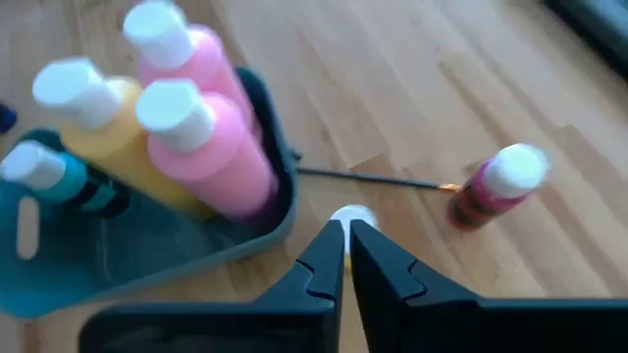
### What's the camera depth reading for the surface at (463,131)? Use millimeters. Digits only.
298

### What's the camera depth reading for the surface at (231,55)? Use millimeters. Digits only.
356

### What's the camera depth reading for the surface at (386,308)? Use millimeters. Digits only.
68

